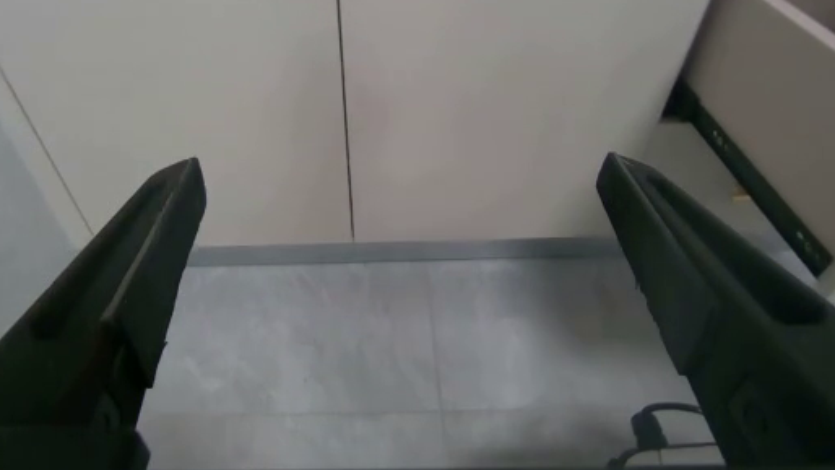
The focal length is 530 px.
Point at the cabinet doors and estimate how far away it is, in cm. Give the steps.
Pixel: (499, 62)
Edge pixels: (346, 69), (678, 69)
Size in the image = 678 - 346 = 332 px
Actual size: about 39.7 cm
Distance from the camera = focal length * actual size / size in the image = 530 * 39.7 / 332 = 63.4 cm
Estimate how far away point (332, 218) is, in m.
0.78
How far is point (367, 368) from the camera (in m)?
0.78
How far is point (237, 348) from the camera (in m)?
0.80
